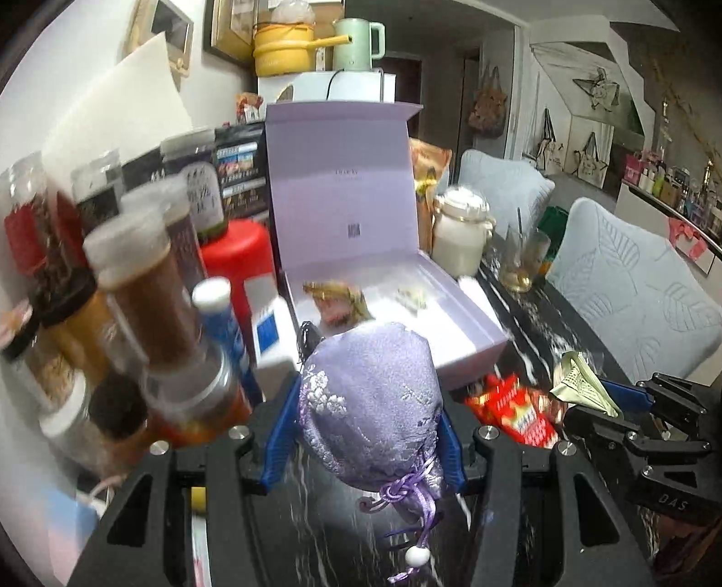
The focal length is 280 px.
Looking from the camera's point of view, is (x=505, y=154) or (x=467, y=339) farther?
(x=505, y=154)

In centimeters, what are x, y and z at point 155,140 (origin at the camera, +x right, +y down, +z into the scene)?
(-32.9, -25.1, 30.7)

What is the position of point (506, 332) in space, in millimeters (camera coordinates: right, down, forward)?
(221, 57, 382)

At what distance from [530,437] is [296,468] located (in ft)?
0.77

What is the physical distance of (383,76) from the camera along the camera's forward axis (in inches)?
31.95

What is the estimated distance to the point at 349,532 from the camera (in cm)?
17.3

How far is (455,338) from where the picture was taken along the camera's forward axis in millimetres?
367

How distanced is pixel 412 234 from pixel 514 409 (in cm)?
30.4

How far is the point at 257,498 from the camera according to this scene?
0.19 metres

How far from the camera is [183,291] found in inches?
6.53

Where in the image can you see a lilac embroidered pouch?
(371, 399)

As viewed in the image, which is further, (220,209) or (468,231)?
(468,231)

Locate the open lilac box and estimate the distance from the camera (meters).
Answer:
[471, 326], 0.355 meters

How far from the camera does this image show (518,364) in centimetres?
33.0

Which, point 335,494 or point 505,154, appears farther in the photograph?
point 505,154

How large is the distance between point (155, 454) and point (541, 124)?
240.5cm

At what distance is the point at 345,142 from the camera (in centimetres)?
37.0

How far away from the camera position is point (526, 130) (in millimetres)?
1508

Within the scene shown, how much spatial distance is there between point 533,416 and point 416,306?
237 mm

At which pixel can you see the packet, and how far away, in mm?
(583, 383), 132 mm
